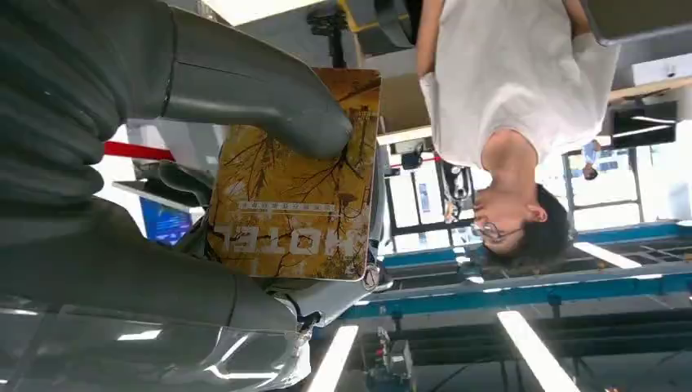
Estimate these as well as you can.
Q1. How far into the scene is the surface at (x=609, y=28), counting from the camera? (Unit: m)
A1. 0.215 m

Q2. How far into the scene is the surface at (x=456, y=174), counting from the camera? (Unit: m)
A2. 4.155 m

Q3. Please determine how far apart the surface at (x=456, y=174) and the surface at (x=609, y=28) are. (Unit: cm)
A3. 410.3 cm

